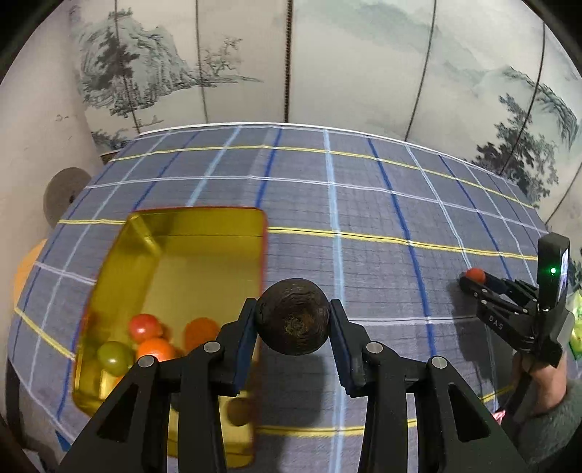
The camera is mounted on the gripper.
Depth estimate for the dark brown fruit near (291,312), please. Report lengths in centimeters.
9.5 centimeters
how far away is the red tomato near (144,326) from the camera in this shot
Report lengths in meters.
0.165 meters
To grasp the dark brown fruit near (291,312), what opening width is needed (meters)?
0.035 meters
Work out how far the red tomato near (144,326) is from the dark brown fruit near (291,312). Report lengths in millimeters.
160 millimeters
